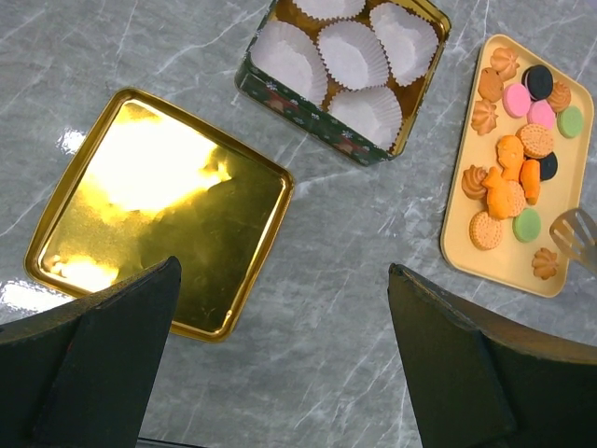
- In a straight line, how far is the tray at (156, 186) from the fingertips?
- 8.4 inches.
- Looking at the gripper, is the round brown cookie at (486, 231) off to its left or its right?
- Right.
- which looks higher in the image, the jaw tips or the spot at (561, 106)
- The spot at (561, 106).
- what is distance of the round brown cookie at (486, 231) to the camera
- 17.5 inches.
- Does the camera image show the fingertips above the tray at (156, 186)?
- No.
